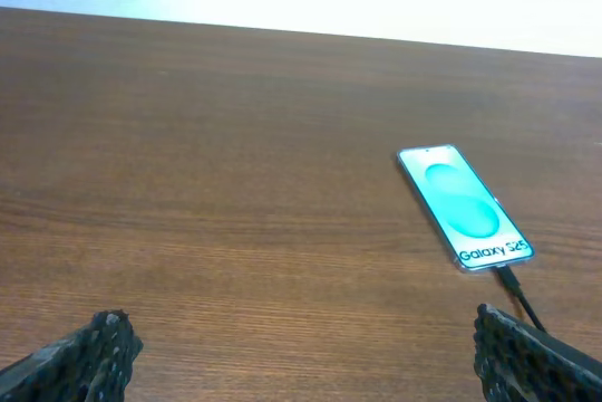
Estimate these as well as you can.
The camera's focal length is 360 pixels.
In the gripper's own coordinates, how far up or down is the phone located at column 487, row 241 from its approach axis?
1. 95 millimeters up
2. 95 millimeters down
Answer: 2
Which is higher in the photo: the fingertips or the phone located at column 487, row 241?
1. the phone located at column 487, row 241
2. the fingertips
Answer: 1
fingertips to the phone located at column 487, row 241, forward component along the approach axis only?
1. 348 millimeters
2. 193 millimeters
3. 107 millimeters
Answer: 2
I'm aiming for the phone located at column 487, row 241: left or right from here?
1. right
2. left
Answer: 1
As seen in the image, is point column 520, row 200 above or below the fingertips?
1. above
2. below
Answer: 1
